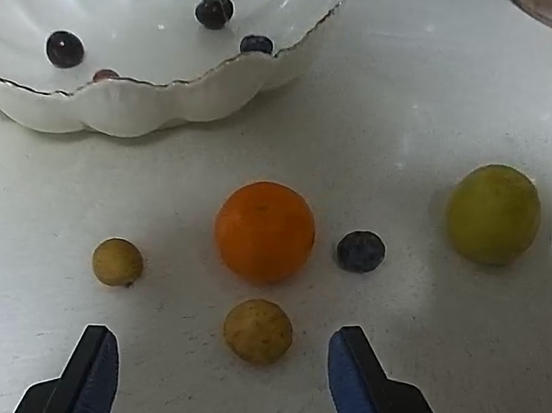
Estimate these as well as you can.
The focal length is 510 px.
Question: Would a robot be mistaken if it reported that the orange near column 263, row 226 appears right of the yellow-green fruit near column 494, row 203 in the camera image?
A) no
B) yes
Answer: B

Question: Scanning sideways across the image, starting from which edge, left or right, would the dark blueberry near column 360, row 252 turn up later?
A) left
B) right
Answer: A

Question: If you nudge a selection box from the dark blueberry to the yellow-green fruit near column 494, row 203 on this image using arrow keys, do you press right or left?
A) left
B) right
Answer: B

